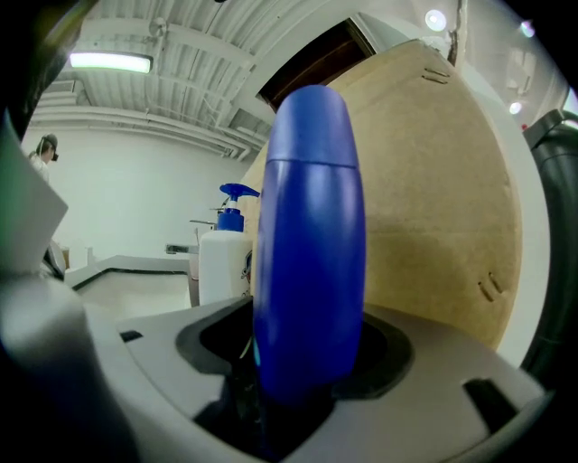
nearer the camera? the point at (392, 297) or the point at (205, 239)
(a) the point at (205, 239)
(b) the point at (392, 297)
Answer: (b) the point at (392, 297)
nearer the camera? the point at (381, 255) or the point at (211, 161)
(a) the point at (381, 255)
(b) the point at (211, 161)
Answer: (a) the point at (381, 255)
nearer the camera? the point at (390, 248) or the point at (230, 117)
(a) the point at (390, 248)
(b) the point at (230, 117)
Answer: (a) the point at (390, 248)
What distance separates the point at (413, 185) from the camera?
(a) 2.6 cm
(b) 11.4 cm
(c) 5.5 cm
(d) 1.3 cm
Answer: (c) 5.5 cm
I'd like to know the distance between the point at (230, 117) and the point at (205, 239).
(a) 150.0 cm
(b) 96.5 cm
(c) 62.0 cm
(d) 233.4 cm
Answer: (d) 233.4 cm
